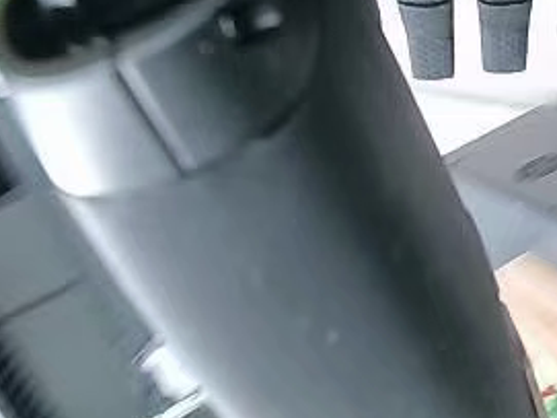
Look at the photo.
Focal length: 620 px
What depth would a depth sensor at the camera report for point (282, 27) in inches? 2.4 inches.
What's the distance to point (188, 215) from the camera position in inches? 2.7 inches.
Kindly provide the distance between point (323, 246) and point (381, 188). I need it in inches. 0.4 inches.
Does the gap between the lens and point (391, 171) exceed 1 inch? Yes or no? Yes.
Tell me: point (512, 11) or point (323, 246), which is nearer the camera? Point (323, 246).
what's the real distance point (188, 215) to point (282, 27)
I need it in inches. 0.9 inches.
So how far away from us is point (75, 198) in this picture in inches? 2.7 inches.
